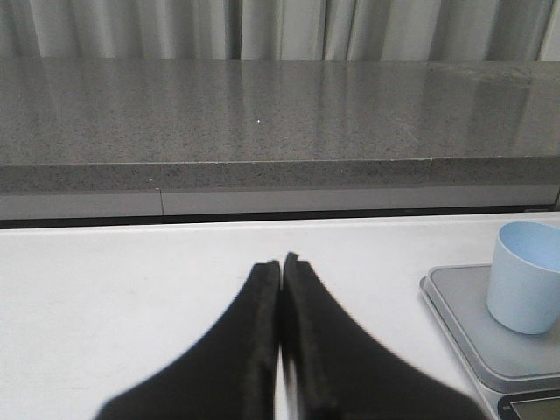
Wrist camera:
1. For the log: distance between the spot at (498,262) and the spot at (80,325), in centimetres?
My estimate is 40.8 centimetres.
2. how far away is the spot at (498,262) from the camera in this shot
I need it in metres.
That's 0.385 metres.
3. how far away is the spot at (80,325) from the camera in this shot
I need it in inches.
That's 17.3 inches.
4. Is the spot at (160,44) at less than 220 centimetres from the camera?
Yes
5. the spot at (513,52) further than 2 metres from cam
No
